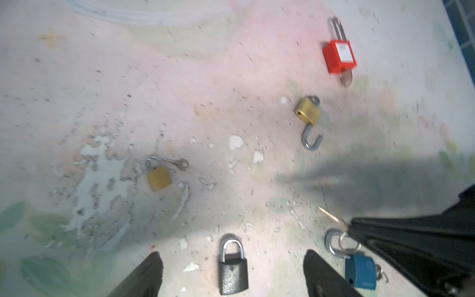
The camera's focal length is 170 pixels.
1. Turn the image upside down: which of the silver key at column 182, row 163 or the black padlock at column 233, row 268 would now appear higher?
the black padlock
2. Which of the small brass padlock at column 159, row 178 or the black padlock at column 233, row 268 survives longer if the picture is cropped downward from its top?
the black padlock
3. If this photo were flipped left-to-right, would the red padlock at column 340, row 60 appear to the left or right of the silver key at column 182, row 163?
left
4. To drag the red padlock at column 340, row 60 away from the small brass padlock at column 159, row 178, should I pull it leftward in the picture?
no
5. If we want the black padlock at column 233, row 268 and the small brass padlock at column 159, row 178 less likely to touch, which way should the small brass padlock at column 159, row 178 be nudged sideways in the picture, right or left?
left
